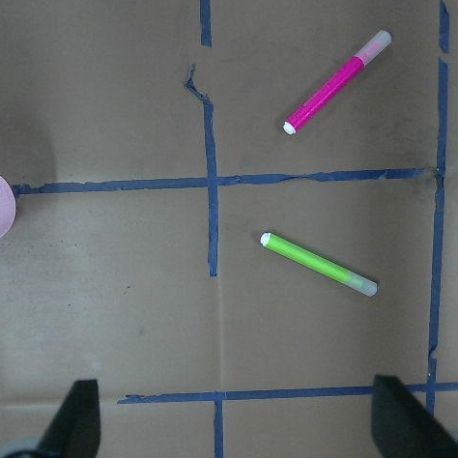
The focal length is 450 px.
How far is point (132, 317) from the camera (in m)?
0.484
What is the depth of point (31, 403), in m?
0.498
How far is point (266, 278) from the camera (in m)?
0.478
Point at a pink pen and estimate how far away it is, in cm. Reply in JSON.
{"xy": [304, 114], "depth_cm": 44.4}
